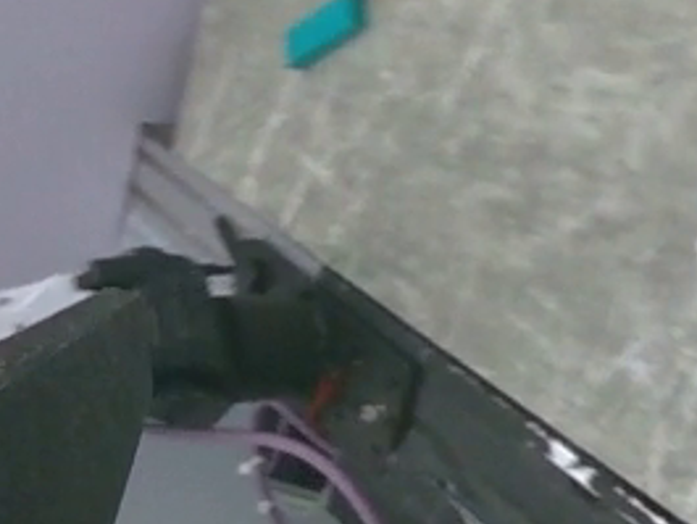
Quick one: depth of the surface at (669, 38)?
Depth: 48.9cm.
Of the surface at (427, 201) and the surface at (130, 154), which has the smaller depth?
I'd say the surface at (427, 201).
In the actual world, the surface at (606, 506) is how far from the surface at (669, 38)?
Roughly 21.4cm.
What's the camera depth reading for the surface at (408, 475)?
Its depth is about 63.3cm.
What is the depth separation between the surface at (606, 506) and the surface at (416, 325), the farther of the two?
Roughly 12.1cm.
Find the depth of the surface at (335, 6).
Depth: 69.6cm.
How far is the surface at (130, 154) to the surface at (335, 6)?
The distance is about 29.4cm.
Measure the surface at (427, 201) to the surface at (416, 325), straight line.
6.9cm or so.
